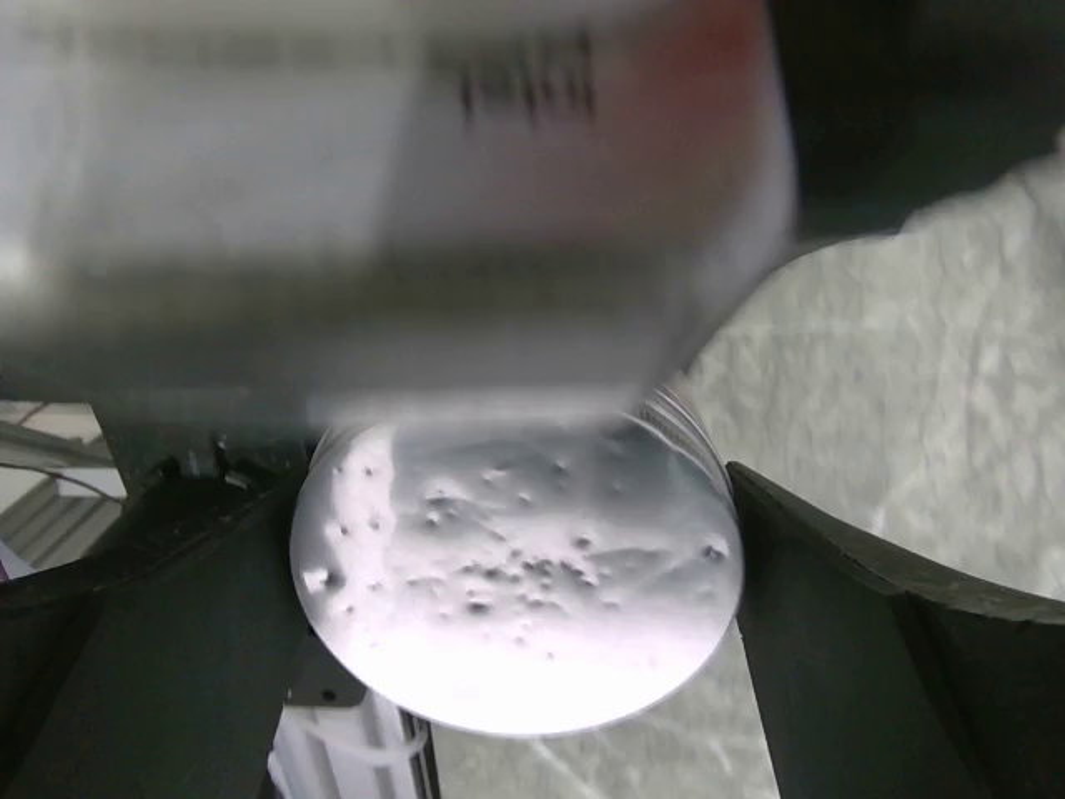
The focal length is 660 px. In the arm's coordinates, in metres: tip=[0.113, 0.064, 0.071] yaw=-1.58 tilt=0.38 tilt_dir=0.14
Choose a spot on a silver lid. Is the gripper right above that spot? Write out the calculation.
Silver lid: at (526, 581)
Where the gripper would land: (522, 476)
Error right in the picture ≈ 0.005 m
Error up in the picture ≈ 0.003 m
Picture right, in the arm's axes = (cos(yaw), sin(yaw)) = (cos(-1.58), sin(-1.58)) = (-0.009, -1.000)
Picture up, in the arm's axes = (-sin(yaw), cos(yaw)) = (1.000, -0.009)
Move = error right · picture right + error up · picture up = 0.005 · (-0.009, -1.000) + 0.003 · (1.000, -0.009) = (0.003, -0.005) m
Target = tip + move = (0.113, 0.064) + (0.003, -0.005) = (0.116, 0.059) m
Length of the move = √(0.003² + (-0.005)²) = 0.006 m
Lined up (within 0.02 m)? 0.006 < 0.02, so yes
